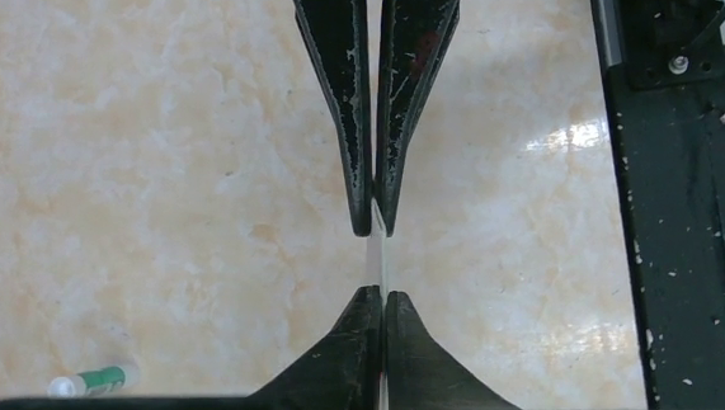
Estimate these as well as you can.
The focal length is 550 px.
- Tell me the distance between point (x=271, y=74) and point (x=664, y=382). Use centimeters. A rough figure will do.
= 39
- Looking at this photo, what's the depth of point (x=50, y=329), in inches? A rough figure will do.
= 18
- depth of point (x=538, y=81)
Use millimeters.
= 431
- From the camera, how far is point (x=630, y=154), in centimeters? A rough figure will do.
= 41
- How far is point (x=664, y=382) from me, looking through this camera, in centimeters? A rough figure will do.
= 38
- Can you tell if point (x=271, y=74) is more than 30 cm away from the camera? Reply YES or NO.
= YES
